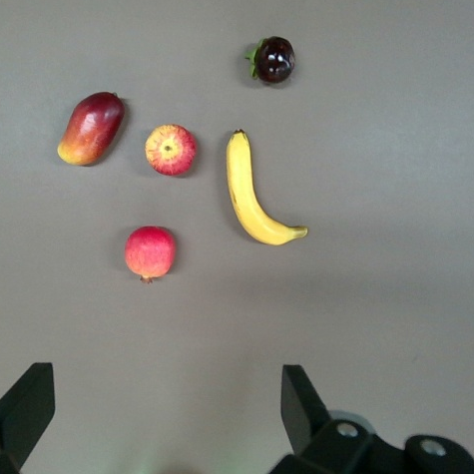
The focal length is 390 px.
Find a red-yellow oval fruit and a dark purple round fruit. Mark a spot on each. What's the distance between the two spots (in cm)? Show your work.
Red-yellow oval fruit: at (96, 117), depth ≈ 54.3 cm
Dark purple round fruit: at (271, 59), depth ≈ 53.1 cm
Offset in the image plane ≈ 25.7 cm
Depth offset = 54.3 - 53.1 = 1.2 cm
Total distance = sqrt(offset in the image plane^2 + depth offset^2) = sqrt(25.7^2 + 1.2^2) = 25.7 cm
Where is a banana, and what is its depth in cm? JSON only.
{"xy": [269, 232], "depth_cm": 58.5}
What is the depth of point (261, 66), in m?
0.541
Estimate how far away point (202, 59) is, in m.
0.581
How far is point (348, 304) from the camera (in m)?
0.640
